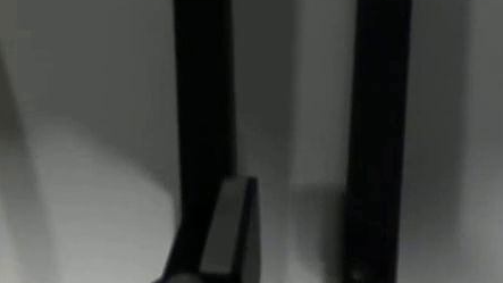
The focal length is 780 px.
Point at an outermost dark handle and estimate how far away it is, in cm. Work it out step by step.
Position in the image: (384, 30)
Opposite edges: (354, 32), (410, 36)
Size in the image = √((410 − 354)² + (36 − 32)²) = 56 px
Actual size ≈ 1.1 cm
Depth = focal length × actual size ÷ size in the image = 780 × 1.1 ÷ 56 = 15.3 cm
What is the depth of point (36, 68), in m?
0.156
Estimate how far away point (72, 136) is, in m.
0.161
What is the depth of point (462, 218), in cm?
16.7
